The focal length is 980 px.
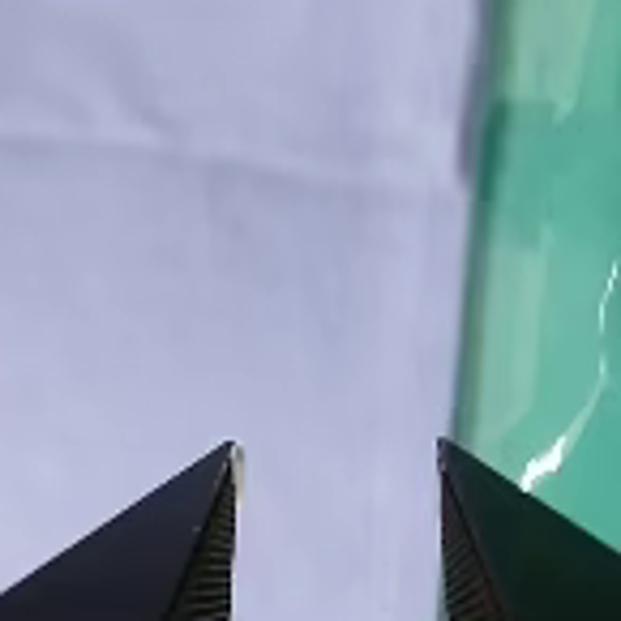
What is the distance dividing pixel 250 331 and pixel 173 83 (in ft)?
0.232

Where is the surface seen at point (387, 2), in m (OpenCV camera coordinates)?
(0.018, -0.073, 0.233)

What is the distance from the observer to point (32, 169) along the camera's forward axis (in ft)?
0.898

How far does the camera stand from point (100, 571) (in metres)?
0.113

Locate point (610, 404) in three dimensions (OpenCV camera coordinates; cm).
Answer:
(7.7, 2.4, 25.6)

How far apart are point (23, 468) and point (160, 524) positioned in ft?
0.658

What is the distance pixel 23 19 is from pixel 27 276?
73mm

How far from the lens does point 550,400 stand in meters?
0.260

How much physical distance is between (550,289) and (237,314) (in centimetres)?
8.5

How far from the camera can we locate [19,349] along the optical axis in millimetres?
297

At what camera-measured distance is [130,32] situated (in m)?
0.252

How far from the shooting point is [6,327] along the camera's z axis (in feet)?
0.970

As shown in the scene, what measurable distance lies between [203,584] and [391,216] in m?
0.137

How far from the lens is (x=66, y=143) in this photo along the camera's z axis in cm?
26.8

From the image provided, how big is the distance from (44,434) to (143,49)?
126 millimetres

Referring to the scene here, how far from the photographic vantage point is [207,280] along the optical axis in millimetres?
272

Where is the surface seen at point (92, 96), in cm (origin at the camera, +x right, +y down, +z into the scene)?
(-5.8, -5.7, 26.1)

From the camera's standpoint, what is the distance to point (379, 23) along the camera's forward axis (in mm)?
236
